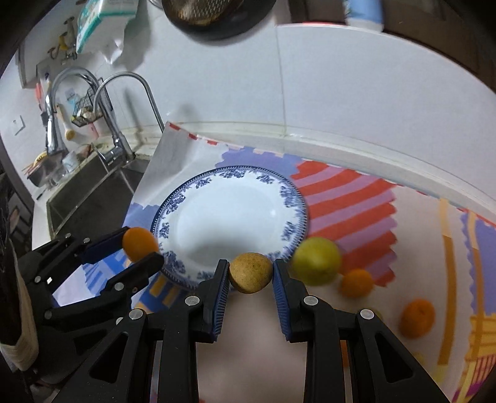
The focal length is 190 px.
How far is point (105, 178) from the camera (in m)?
0.48
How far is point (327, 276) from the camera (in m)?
0.16
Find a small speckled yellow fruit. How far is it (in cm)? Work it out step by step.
Position in the image: (250, 270)
Edges: (250, 252), (250, 293)
Span in the image = 293 − 252 = 41 px
Real span ≈ 2.4 cm
Distance = focal length × real span ÷ span in the image = 190 × 2.4 ÷ 41 = 11.1 cm
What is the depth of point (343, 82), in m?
0.20
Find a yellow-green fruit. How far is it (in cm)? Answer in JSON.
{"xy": [316, 262], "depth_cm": 15.9}
